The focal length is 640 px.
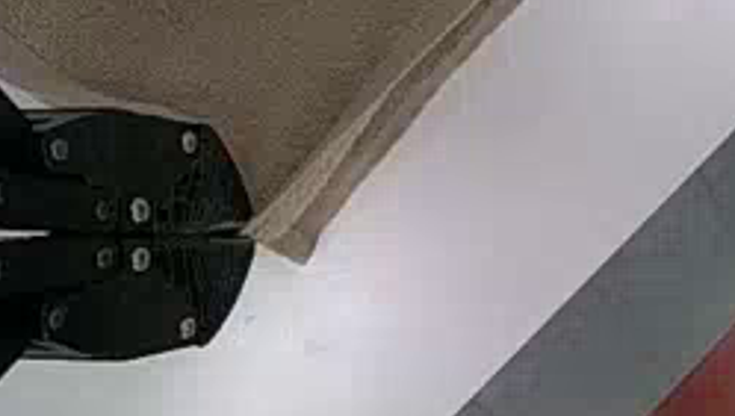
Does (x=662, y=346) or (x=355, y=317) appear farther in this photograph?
(x=662, y=346)

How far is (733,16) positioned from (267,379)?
34.6cm

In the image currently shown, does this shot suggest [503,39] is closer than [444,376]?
Yes

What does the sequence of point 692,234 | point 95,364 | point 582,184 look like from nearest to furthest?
point 95,364
point 582,184
point 692,234

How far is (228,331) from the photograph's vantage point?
1.099 ft

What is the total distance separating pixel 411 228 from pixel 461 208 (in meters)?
0.03

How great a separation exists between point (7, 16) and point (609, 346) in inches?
66.95

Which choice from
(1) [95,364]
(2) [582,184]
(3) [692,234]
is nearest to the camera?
(1) [95,364]

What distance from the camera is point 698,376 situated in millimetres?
1913

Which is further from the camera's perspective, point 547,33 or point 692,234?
point 692,234

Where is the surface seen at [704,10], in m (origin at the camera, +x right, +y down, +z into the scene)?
(0.198, -0.117, 0.354)

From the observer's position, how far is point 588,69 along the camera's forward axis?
0.34m

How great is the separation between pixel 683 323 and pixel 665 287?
18.5 cm

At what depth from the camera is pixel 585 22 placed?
0.33m

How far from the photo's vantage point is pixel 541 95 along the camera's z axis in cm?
34.1

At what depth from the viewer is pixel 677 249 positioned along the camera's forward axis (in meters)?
1.63

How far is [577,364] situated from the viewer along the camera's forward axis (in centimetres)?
166.8

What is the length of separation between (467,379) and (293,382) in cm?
11.4

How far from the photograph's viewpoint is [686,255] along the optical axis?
164.7 cm

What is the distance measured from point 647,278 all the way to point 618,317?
131mm

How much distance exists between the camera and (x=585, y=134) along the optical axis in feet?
1.19

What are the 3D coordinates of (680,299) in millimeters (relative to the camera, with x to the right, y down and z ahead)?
(896, 262, 1718)

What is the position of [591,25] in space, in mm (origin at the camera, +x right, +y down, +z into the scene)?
(121, -99, 334)
